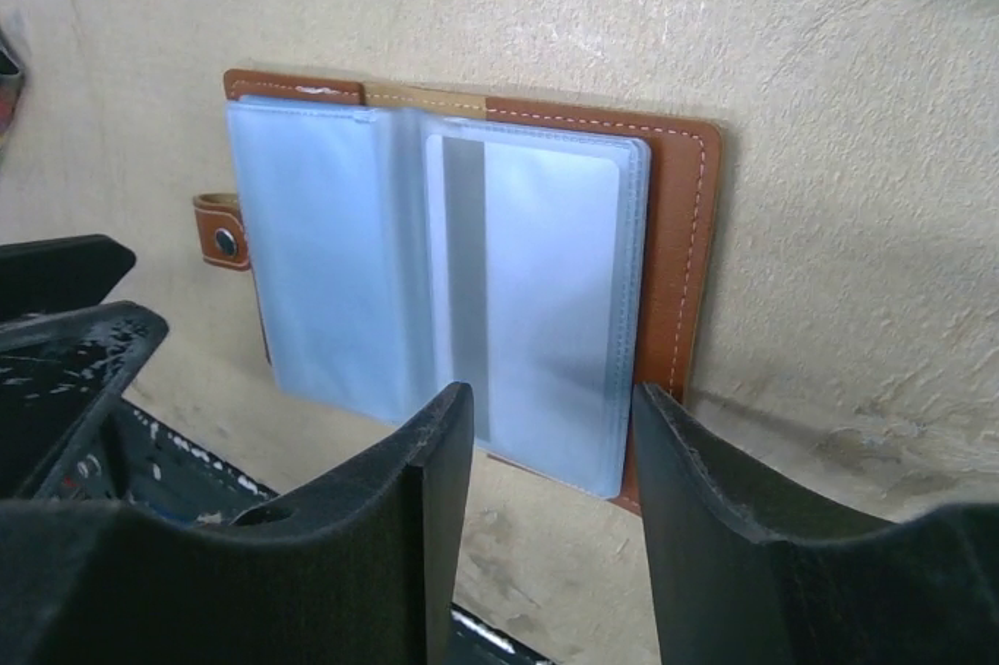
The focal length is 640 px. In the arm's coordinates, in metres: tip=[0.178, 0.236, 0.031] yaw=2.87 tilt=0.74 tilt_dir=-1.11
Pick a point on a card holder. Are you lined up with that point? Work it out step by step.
Card holder: pixel (445, 231)
Where the gripper would land if it went straight down: (584, 371)
Gap right in the picture: about -0.041 m
Gap up in the picture: about 0.032 m
Picture right, in the arm's axes = (cos(yaw), sin(yaw)) = (cos(2.87), sin(2.87)) = (-0.963, 0.268)
Picture up, in the arm's axes = (-sin(yaw), cos(yaw)) = (-0.268, -0.963)
Move = gap right * picture right + gap up * picture up = -0.041 * (-0.963, 0.268) + 0.032 * (-0.268, -0.963) = (0.031, -0.042) m
Target = tip + move = (0.178, 0.236) + (0.031, -0.042) = (0.209, 0.194) m
Distance to move = sqrt(0.031^2 + (-0.042)^2) = 0.052 m
Lined up (within 0.02 m)? 0.052 >= 0.02, so no
